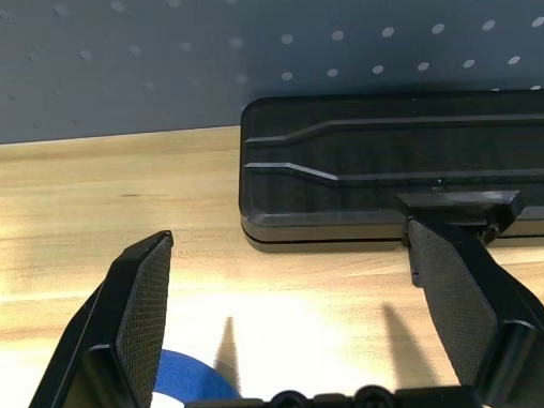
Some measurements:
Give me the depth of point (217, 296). about 0.222 metres
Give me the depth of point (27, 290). about 0.221 metres
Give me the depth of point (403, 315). about 0.218 metres
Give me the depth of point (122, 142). about 0.279 metres
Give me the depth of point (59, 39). about 0.225 metres
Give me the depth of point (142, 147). about 0.277 metres
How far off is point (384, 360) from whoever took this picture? about 0.209 metres
